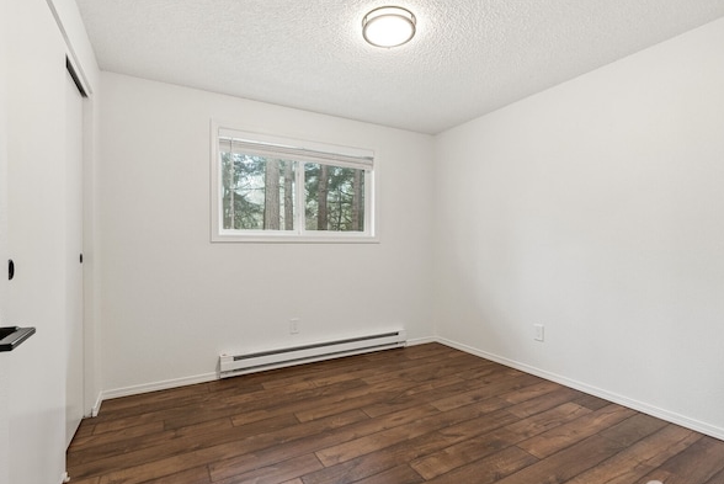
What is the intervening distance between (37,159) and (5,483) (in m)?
1.05

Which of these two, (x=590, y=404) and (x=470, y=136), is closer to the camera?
(x=590, y=404)

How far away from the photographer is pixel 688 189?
2133 mm

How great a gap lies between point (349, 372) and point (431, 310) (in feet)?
4.69

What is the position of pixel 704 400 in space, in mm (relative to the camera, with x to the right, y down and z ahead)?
(2017, 935, 2061)

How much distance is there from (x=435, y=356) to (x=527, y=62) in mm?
2651

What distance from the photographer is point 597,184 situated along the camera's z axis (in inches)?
102

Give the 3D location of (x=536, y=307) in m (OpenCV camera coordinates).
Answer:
(1.49, 0.56, 3.00)

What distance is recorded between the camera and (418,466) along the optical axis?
1.76 meters

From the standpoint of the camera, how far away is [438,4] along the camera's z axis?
1897mm

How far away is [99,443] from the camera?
194 cm

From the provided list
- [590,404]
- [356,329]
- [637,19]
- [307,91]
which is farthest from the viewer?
[356,329]

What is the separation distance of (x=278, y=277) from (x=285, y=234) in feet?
1.36

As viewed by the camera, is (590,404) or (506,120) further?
(506,120)

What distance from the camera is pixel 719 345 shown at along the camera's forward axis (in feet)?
6.58

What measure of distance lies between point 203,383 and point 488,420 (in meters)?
2.15

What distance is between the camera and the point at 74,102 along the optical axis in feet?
6.70

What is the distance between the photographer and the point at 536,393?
2.62m

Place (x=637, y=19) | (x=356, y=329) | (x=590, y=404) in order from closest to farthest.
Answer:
(x=637, y=19) < (x=590, y=404) < (x=356, y=329)

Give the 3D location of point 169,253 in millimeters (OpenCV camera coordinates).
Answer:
(-1508, 88, 2759)

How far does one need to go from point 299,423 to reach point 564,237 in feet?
7.85

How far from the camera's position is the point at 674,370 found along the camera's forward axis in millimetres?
2186

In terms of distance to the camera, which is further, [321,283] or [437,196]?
[437,196]
